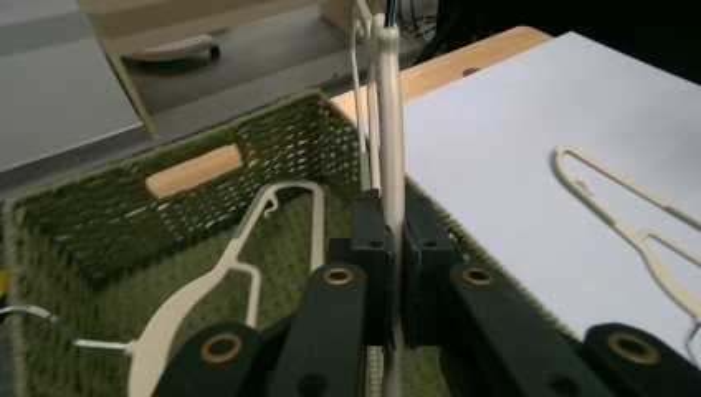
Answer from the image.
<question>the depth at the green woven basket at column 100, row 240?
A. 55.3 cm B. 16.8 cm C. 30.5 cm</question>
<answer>C</answer>
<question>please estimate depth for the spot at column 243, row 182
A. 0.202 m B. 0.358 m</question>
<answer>B</answer>
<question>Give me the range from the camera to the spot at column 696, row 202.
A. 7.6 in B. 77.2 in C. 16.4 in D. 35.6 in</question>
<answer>C</answer>
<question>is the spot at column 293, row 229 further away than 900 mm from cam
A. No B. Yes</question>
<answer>A</answer>
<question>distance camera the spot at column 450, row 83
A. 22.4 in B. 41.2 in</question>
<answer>A</answer>
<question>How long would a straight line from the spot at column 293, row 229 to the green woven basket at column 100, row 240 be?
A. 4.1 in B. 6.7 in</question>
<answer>B</answer>
